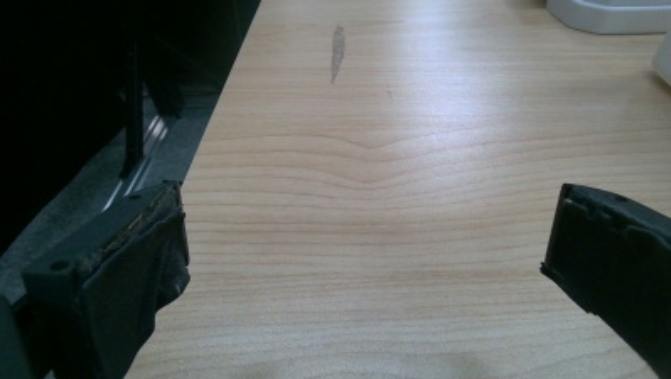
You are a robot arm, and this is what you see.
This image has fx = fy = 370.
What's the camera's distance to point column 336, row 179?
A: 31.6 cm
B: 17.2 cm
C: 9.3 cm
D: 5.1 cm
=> B
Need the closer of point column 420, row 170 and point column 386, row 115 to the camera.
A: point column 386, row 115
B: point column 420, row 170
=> B
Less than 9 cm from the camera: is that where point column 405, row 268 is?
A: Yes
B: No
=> B
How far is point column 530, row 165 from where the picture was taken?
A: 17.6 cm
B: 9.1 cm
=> A
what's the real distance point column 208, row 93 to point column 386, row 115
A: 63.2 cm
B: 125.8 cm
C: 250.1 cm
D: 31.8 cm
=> B
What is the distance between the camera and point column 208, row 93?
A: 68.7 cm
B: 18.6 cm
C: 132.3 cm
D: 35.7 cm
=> C
